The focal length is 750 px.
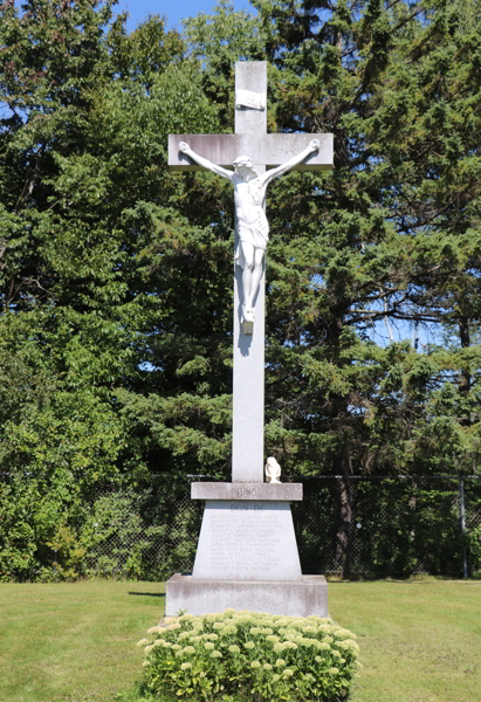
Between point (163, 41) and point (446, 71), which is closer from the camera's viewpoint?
point (446, 71)

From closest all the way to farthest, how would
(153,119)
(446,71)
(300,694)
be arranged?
(300,694)
(446,71)
(153,119)

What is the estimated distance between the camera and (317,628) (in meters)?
5.73

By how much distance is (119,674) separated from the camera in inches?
246

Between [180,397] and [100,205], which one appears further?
[100,205]

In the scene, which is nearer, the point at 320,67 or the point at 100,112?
the point at 320,67

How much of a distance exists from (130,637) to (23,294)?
12.2 m

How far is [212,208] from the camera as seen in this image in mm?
15688

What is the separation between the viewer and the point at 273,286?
42.9ft

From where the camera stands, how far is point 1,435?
13945 mm

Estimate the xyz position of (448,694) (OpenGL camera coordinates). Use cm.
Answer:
(164, -270, -587)

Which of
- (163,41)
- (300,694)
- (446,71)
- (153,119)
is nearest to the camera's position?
(300,694)

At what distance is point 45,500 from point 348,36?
36.0 ft

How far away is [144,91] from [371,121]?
6.76m

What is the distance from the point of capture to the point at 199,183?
49.7 feet

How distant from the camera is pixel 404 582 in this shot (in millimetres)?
13172

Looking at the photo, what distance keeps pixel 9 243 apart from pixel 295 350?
699 cm

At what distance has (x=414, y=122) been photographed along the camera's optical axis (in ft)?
45.8

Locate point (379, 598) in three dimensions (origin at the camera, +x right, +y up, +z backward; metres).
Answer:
(1.90, -3.38, -10.18)

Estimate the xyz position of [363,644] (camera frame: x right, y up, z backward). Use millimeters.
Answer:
(1219, -2908, -7391)

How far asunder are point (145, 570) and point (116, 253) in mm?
7091

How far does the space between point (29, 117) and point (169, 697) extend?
15.2m

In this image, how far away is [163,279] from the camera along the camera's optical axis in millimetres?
15484
